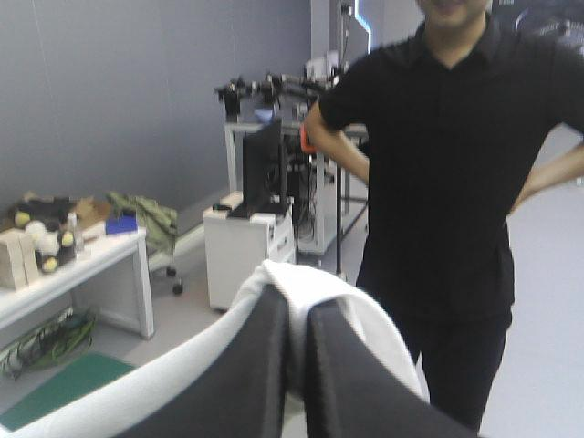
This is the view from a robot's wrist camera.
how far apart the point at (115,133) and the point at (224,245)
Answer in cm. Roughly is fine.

Around 126 centimeters.

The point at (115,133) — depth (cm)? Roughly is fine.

I'd say 311 centimeters.

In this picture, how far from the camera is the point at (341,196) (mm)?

Somewhere near 3076 millimeters.

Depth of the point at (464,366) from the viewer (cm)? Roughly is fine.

Roughly 114 centimeters from the viewpoint.

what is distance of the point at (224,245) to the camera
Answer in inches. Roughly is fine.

The point at (224,245) sits about 98 inches away.

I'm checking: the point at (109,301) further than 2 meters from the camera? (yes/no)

Yes.

